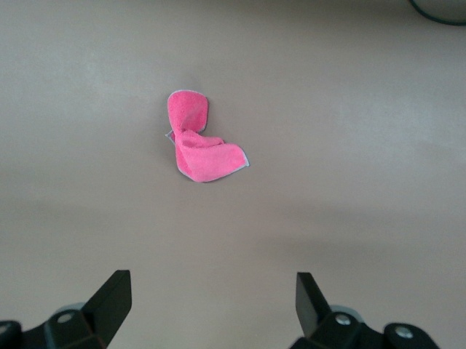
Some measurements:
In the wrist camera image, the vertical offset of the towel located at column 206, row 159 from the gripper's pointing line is 49 mm up.
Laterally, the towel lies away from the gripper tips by 35 mm left.
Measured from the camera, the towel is 490 mm away.
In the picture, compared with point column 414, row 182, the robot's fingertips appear lower.
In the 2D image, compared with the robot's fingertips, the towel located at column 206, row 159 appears higher.
